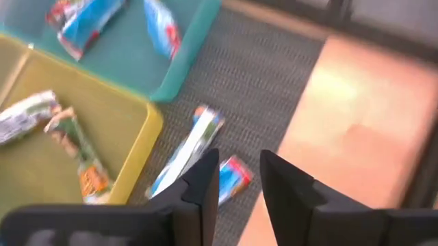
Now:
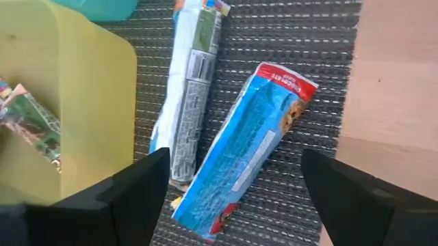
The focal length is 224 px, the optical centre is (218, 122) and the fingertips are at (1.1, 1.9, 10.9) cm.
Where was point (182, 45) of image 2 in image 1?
[196, 135]
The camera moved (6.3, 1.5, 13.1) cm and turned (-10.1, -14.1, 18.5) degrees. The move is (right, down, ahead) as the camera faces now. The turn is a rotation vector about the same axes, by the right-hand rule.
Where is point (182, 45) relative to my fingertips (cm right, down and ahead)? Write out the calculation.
Same point in image 1: (196, 135)
Lens distortion: small
Without the rotation = (196, 135) rotated by (10.1, 14.1, -18.5) degrees = (250, 93)
Disparity in x = 250 - 182 = 68 px
Pixels from centre = 250 - 218 = 32 px
Depth = (focal length * move right - pixels from centre * move ahead) / disparity = (224 * 6.3 - 32 * 13.1) / 68 = (1411.2 - 419.2) / 68 = 992 / 68 = 14.6 cm
Right of the camera = (x - centre x) * depth / focal length = (182 - 218) * 14.6 / 224 = -2.3 cm
Down from the camera = (y - centre y) * depth / focal length = (45 - 122) * 14.6 / 224 = -5.0 cm
From the fingertips = (right, down, depth) - fingertips = (-2.3, -5.0, 14.6) - (1.1, 1.9, 10.9) = (-3.4, -6.9, 3.7) cm
Between the fingers? no
